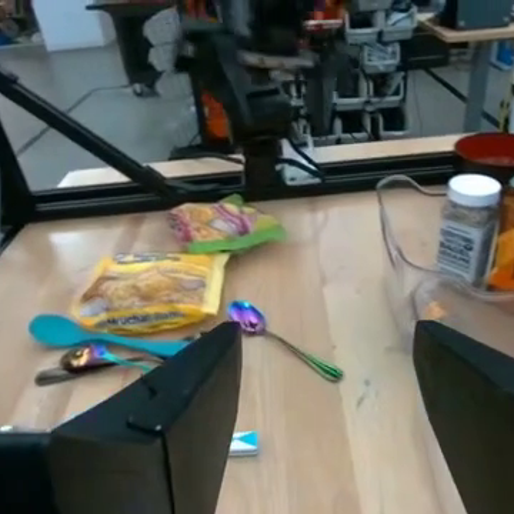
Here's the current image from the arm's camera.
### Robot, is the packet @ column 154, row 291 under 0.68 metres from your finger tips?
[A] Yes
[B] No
A

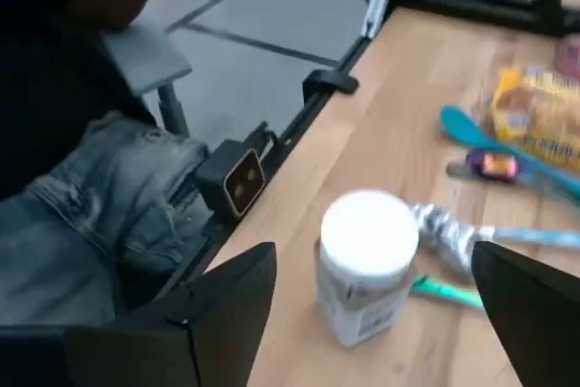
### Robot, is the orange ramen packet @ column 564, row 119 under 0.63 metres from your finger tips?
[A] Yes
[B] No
A

